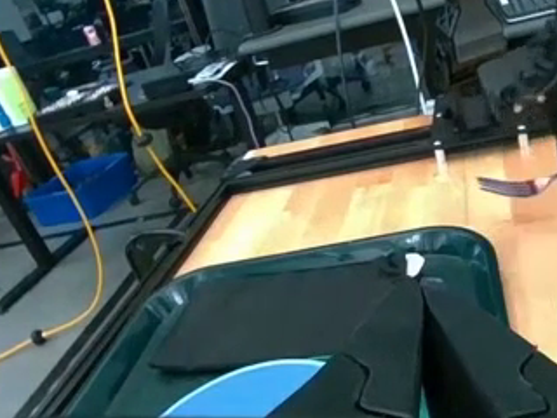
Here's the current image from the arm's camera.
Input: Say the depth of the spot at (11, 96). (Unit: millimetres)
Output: about 2718 millimetres
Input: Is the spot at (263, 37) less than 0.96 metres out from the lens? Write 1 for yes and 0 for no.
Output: 0
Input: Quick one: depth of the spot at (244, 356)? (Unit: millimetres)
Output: about 497 millimetres
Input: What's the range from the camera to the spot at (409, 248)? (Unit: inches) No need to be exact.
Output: about 22 inches
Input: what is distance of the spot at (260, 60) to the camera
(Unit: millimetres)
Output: about 1219 millimetres
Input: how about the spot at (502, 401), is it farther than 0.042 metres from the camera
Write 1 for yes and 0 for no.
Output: 1
